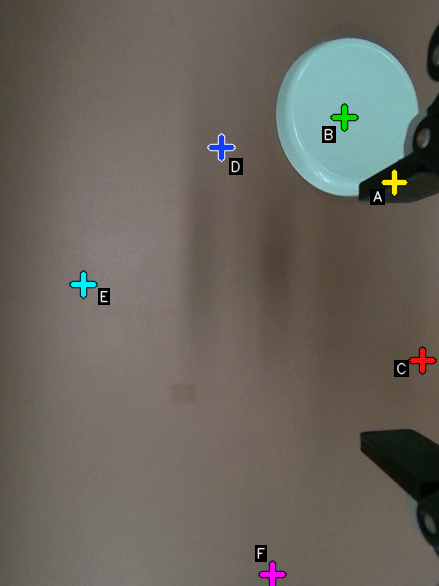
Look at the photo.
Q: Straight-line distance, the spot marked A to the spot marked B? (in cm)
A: 35.4 centimeters
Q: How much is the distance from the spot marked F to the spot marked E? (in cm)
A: 44.4 centimeters
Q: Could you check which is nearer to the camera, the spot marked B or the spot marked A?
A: the spot marked A
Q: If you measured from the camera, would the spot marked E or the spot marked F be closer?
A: the spot marked E
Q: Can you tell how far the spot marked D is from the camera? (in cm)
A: 43.2 centimeters
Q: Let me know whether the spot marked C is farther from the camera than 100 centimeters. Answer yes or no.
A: no
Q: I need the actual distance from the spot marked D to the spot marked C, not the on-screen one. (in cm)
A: 37.8 centimeters
